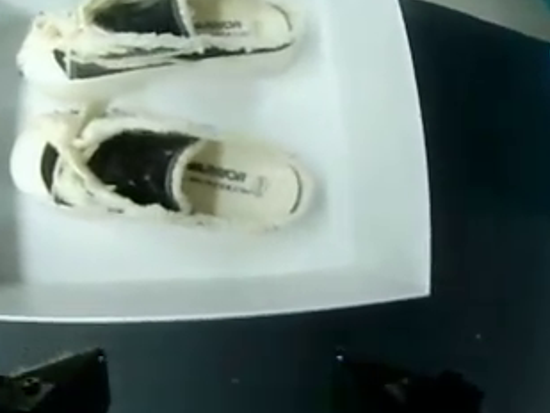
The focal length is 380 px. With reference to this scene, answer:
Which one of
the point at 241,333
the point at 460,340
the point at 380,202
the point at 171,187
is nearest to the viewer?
the point at 171,187

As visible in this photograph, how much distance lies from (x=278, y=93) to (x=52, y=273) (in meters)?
0.278

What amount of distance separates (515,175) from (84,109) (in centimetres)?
46.8

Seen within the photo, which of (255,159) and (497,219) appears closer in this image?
(255,159)

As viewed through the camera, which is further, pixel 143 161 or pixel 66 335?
pixel 66 335

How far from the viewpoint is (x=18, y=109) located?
12.11 inches

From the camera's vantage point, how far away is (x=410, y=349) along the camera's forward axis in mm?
367

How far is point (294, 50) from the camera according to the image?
34.3 cm

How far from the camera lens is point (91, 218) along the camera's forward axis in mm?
318

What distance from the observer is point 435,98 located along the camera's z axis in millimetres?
384

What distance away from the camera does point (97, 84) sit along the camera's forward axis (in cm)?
29.8

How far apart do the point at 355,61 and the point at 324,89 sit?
0.052 m

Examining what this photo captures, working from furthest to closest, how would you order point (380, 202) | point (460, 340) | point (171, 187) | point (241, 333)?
point (460, 340) → point (241, 333) → point (380, 202) → point (171, 187)

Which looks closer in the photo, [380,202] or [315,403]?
[380,202]

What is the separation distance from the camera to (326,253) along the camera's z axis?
0.351 meters

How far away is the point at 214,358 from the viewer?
0.335 m

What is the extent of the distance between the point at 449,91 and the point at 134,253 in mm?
379

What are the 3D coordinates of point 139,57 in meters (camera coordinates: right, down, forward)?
(-0.105, -0.121, 0.272)

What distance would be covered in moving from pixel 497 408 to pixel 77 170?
555mm

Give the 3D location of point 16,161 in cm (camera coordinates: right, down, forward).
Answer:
(-21.7, -4.2, 26.5)

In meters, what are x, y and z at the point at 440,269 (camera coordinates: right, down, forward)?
(0.181, 0.065, 0.376)

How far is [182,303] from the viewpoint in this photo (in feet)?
0.747

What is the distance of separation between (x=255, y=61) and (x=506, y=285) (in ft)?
1.249
